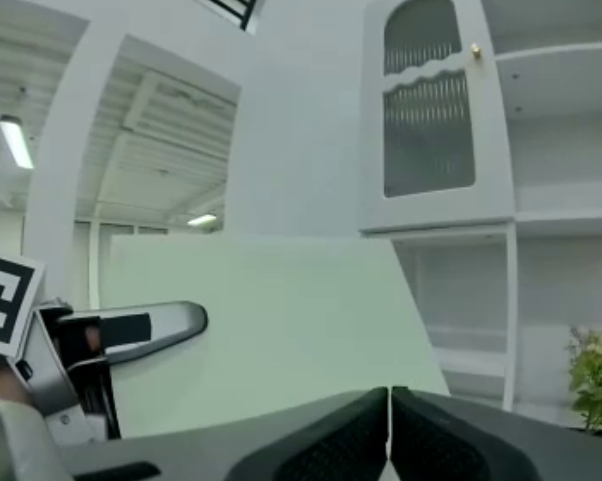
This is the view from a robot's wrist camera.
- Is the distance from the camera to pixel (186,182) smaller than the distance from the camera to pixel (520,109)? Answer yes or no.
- No
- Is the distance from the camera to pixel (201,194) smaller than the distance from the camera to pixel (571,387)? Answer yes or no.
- No
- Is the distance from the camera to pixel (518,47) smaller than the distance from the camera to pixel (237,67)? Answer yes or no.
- Yes
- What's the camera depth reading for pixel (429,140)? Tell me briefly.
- Along the camera's viewing axis, pixel (429,140) is 41.4 cm out.
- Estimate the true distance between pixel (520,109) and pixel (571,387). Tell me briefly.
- Going straight from pixel (520,109) to pixel (571,387) covers 61.5 cm.
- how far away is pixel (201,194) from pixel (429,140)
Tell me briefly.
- The vector from pixel (429,140) to pixel (201,194) has a length of 408.5 cm.
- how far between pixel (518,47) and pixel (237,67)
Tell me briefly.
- The direct distance between pixel (518,47) and pixel (237,67) works out to 153.6 cm.
